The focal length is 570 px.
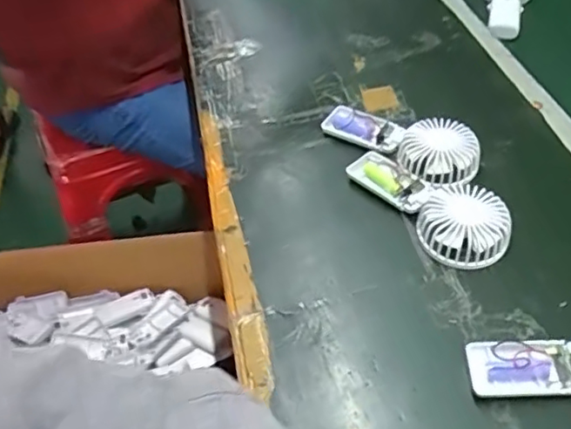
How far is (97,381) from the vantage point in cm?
33.6

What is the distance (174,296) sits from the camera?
93.7cm

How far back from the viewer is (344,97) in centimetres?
73.9

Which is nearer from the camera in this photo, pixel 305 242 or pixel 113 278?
pixel 305 242

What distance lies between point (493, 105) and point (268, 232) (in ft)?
1.065

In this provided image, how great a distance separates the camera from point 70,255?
90.4cm

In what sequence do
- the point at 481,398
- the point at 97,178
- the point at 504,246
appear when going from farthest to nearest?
the point at 97,178, the point at 504,246, the point at 481,398

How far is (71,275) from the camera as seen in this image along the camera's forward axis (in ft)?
3.024

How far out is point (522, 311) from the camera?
1.641ft

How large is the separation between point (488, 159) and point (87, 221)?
0.795 metres

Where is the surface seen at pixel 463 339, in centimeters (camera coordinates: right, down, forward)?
(15.3, 10.7, 48.4)

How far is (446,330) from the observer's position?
49.1 centimetres

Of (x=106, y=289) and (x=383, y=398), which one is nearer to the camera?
(x=383, y=398)

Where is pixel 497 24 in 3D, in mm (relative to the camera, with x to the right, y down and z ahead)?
(317, -284, 840)

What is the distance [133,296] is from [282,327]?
18.96 inches

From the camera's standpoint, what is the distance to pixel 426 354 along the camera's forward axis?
47.7 centimetres

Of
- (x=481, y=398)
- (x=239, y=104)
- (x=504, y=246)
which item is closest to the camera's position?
(x=481, y=398)

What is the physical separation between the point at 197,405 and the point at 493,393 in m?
0.247

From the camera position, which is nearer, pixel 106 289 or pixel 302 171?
pixel 302 171

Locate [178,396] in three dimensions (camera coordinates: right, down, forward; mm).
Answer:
(-61, 104, 333)

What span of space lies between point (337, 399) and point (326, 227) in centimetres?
19.1

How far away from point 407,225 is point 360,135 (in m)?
0.134

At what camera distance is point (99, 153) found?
104.0cm
